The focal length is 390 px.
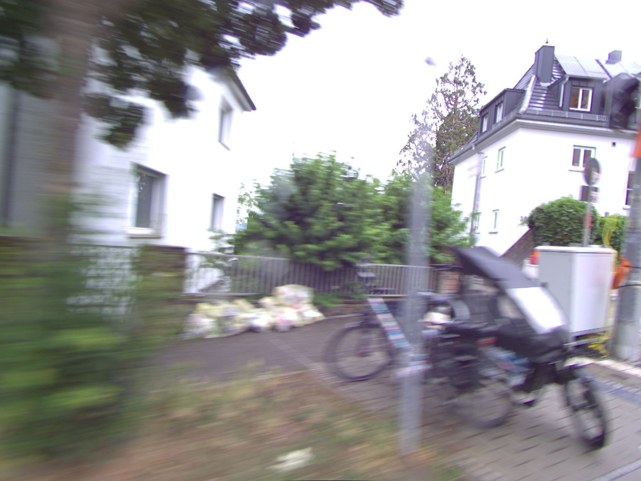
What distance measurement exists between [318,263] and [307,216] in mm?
823

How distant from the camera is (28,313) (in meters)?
4.83

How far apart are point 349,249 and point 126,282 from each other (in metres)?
5.00

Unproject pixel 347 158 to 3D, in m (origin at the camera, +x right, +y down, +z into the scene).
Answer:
(0.53, -1.53, 7.68)

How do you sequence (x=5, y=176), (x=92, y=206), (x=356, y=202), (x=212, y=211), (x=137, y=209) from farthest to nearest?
(x=212, y=211), (x=137, y=209), (x=356, y=202), (x=5, y=176), (x=92, y=206)

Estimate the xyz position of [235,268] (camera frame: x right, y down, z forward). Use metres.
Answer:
(-1.57, 0.50, 7.32)

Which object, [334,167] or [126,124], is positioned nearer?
[126,124]

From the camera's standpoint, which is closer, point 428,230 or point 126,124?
point 126,124

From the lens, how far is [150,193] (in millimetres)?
9165

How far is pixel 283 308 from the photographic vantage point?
6241 millimetres

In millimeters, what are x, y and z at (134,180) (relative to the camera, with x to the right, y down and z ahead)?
(-4070, -1256, 8792)

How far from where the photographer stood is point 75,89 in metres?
2.16

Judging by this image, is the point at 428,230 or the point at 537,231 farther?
the point at 537,231

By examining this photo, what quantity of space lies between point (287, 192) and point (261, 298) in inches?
87.4

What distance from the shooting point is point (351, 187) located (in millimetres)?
7682

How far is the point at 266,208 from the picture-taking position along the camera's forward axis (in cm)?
701

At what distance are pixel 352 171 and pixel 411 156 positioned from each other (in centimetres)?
511

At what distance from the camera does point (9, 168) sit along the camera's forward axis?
585 cm

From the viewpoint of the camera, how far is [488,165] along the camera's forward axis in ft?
67.6

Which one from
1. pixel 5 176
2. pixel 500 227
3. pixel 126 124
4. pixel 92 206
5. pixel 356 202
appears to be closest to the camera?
pixel 92 206

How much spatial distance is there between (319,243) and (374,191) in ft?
6.77

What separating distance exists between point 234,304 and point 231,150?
9.93 m

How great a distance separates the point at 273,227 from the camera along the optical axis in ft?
24.1
